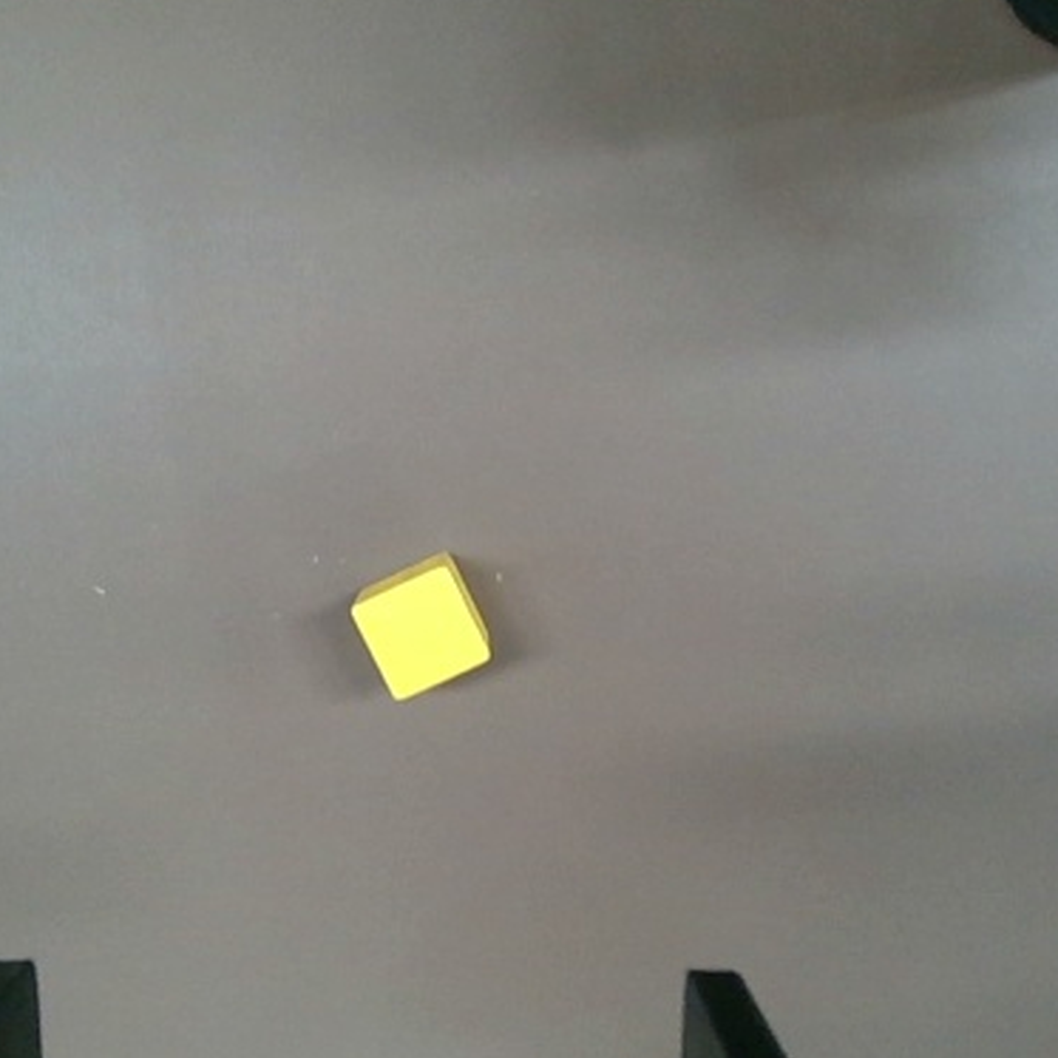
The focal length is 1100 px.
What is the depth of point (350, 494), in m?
0.540
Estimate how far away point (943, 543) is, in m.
0.534
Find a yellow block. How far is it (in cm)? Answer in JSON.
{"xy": [421, 622], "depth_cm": 50.1}
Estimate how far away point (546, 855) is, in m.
0.568
